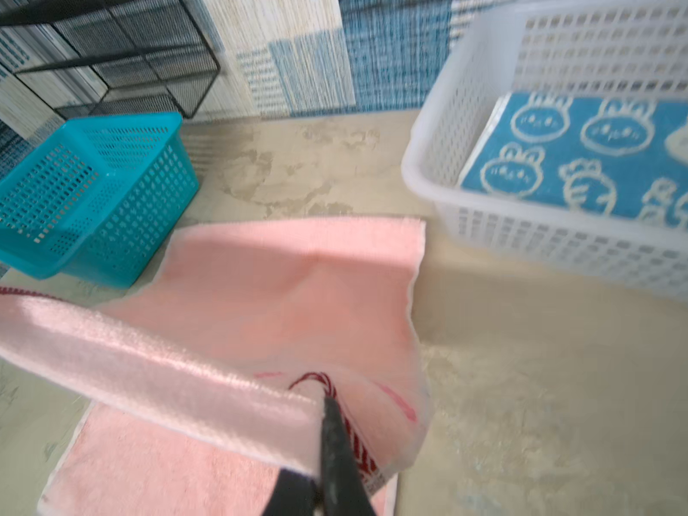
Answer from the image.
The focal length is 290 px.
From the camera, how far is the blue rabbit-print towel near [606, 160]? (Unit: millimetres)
281 mm or so.

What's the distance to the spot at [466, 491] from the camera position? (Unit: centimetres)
21.6 cm from the camera.

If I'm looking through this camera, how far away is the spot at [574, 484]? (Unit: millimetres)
Somewhere near 208 mm.

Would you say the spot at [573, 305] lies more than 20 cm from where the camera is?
yep

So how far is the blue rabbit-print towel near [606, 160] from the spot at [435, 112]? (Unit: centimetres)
Best guess: 16.0 cm.

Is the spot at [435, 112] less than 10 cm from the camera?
nope

